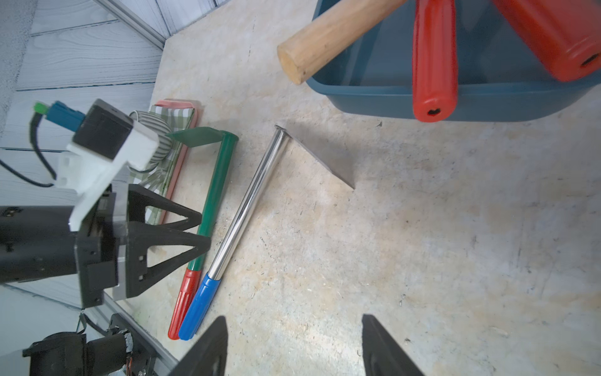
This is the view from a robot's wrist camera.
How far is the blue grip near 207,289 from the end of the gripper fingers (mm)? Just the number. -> 280
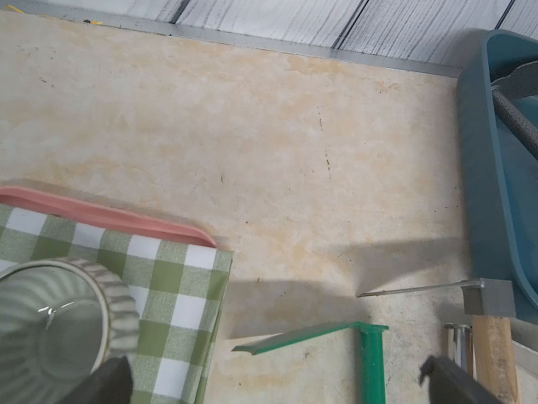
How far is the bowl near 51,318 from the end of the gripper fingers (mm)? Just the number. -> 230
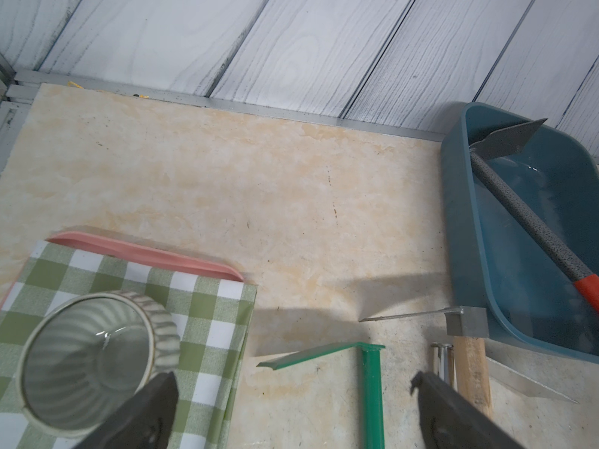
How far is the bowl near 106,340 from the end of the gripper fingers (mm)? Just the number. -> 229
